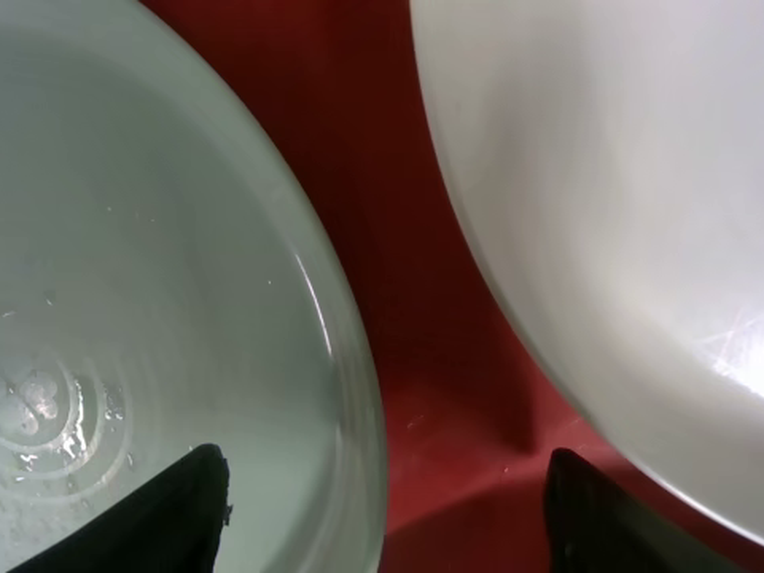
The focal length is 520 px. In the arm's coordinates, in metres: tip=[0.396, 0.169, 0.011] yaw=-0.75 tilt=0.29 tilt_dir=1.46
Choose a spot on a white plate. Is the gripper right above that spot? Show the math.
White plate: at (664, 132)
Spot straight below the gripper: (394, 434)
Gap right in the image ≈ 0.045 m
Gap up in the image ≈ 0.060 m
Image right, in the arm's axes = (cos(yaw), sin(yaw)) = (cos(-0.75), sin(-0.75)) = (0.732, -0.682)
Image up, in the arm's axes = (-sin(yaw), cos(yaw)) = (0.682, 0.732)
Move = gap right × image right + gap up × image up = 0.045 × (0.732, -0.682) + 0.060 × (0.682, 0.732) = (0.074, 0.013) m
New position = tip + move = (0.396, 0.169) + (0.074, 0.013) = (0.470, 0.182) m
Length of the move = √(0.074² + 0.013²) = 0.075 m
Lined up (within 0.02 m)? 0.075 ≥ 0.02, so no
